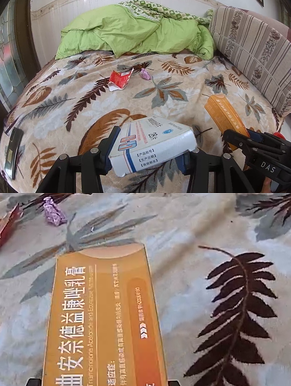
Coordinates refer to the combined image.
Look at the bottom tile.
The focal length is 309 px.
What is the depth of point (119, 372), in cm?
10.9
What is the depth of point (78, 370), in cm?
11.1
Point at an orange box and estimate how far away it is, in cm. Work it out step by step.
Location: (107, 351)
Opposite edges: (43, 363), (163, 351)
Span in the image = sqrt((163 - 43)^2 + (363 - 351)^2) = 121 px
Actual span: about 4.5 cm
Distance = focal length * actual span / span in the image = 309 * 4.5 / 121 = 11.5 cm
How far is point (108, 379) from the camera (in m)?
0.107
